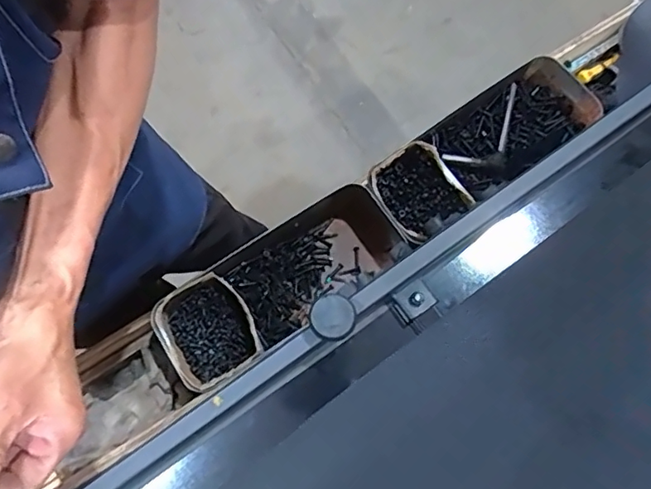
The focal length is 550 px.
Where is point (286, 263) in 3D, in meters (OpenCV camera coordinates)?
(-0.052, 0.025, 0.734)

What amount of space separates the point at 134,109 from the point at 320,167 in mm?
952

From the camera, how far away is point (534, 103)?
764 mm

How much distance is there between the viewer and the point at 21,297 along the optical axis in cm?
35.7

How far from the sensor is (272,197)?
139.8cm

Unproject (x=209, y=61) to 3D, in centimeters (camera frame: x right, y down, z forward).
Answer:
(-30.3, -47.9, 143.4)

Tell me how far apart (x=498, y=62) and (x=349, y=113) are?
450 mm

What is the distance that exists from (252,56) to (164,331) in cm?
103.0

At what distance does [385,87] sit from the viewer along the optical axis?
56.16 inches

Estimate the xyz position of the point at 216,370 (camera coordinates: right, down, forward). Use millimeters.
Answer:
(-134, 156, 674)

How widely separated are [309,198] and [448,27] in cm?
69.6

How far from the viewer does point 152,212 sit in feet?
2.002

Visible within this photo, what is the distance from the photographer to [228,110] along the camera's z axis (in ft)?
4.552

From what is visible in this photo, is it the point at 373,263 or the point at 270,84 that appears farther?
the point at 270,84

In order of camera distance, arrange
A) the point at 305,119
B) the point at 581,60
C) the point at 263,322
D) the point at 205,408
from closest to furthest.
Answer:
the point at 205,408 < the point at 263,322 < the point at 581,60 < the point at 305,119

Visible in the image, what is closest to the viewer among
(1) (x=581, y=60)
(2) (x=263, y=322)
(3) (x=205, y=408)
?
(3) (x=205, y=408)

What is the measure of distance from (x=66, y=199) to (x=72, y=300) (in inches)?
2.72

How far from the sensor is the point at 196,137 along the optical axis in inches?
56.34

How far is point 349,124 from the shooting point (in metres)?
1.419

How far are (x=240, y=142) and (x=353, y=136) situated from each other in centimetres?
28.9

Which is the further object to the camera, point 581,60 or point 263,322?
point 581,60

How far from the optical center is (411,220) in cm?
70.1
